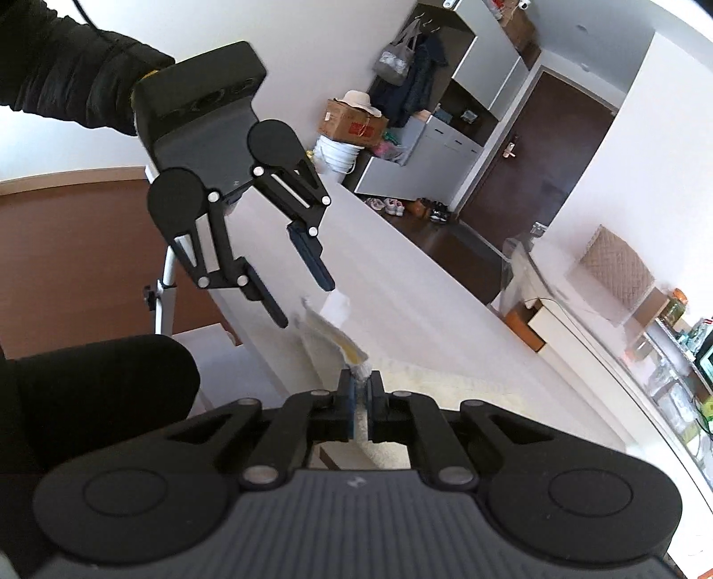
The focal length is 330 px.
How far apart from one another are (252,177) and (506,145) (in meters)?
3.735

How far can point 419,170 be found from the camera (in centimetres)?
272.6

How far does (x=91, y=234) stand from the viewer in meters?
1.090

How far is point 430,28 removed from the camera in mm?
1888

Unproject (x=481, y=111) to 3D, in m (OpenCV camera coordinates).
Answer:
(1.317, -2.020, 2.918)

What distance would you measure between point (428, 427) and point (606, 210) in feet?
6.620

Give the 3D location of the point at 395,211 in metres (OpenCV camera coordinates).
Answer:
(0.321, -0.762, 2.730)

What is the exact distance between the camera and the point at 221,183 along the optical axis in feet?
0.683

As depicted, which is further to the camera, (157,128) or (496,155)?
(496,155)

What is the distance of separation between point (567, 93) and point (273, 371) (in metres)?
3.992

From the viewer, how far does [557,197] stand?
287.6 cm

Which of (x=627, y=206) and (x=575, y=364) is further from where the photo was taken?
(x=627, y=206)

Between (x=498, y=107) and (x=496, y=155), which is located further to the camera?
(x=496, y=155)

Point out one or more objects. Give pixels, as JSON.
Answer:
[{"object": "towel", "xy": [357, 361]}]

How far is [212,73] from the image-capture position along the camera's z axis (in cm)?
15.0

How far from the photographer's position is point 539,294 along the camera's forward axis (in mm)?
469

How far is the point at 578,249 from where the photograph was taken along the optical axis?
1581mm

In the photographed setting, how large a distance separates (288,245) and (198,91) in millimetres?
244
